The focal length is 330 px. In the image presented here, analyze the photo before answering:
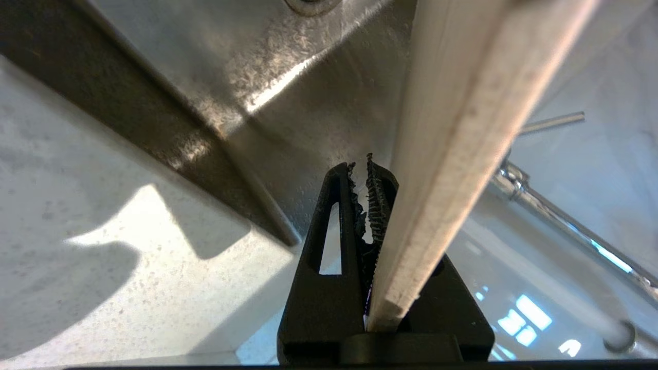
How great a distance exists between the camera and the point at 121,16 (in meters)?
0.313

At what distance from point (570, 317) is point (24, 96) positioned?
0.524m

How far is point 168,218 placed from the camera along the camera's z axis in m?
0.212

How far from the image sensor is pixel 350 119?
45.0 centimetres

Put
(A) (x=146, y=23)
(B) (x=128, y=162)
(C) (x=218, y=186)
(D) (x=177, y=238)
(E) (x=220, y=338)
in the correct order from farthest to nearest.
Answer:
1. (E) (x=220, y=338)
2. (A) (x=146, y=23)
3. (C) (x=218, y=186)
4. (D) (x=177, y=238)
5. (B) (x=128, y=162)

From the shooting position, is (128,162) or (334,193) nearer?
(334,193)

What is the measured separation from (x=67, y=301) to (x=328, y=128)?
0.332 metres

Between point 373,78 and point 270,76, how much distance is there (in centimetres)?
14.5

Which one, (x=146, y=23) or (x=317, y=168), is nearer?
(x=146, y=23)

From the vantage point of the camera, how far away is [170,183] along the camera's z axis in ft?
0.652

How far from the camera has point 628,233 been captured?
0.408m

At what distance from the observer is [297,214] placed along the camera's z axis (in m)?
0.418

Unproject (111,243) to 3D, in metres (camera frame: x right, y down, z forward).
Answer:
(-0.129, 0.035, 0.196)

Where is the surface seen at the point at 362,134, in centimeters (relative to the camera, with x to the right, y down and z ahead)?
(4.4, -6.7, 43.9)

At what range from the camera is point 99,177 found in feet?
0.543

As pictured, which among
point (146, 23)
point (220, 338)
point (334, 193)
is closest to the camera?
point (334, 193)

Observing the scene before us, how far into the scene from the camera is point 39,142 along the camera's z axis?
0.457 ft

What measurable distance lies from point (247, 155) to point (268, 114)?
0.067 meters

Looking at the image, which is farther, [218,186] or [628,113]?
[628,113]

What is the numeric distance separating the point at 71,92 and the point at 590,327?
0.532 meters

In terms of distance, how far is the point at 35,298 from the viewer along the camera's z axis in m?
0.186

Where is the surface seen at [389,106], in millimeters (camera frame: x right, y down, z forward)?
(81, -106, 445)

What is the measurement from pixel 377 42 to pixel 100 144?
1.369ft
